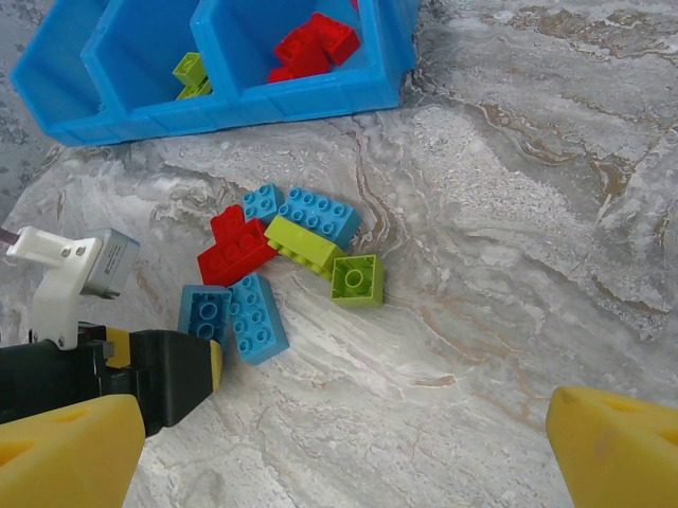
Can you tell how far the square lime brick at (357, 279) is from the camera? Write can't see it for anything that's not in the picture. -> 29.5 cm
